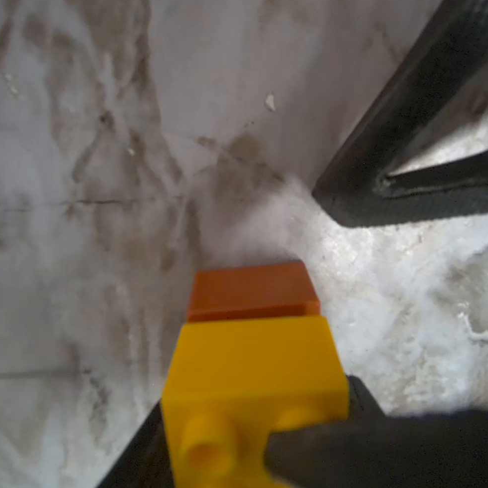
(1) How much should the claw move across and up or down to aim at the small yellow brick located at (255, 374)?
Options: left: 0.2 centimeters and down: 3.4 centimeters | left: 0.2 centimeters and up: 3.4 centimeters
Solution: left: 0.2 centimeters and up: 3.4 centimeters
